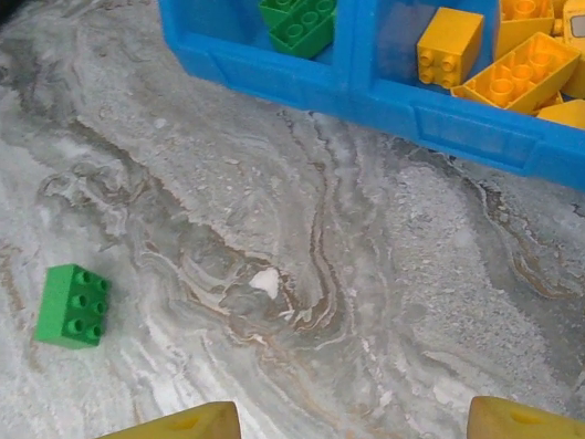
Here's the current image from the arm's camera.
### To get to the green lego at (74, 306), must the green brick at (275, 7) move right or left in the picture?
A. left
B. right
A. left

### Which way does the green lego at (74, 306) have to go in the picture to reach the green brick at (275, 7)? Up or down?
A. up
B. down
A. up

